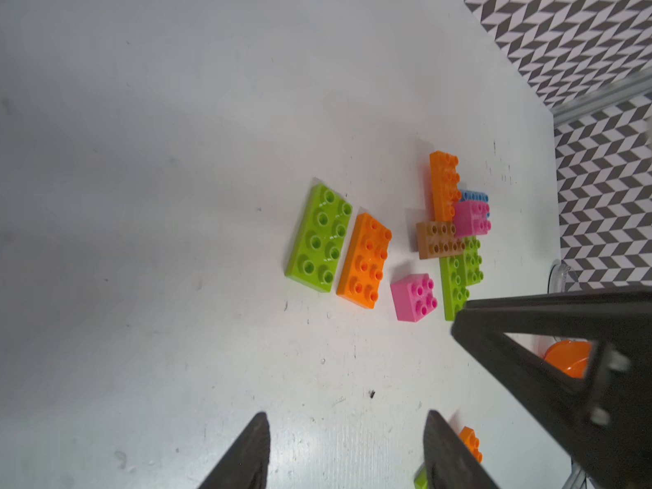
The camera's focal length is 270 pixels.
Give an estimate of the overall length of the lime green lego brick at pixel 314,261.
6.3 centimetres
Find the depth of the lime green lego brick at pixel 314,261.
18.3 centimetres
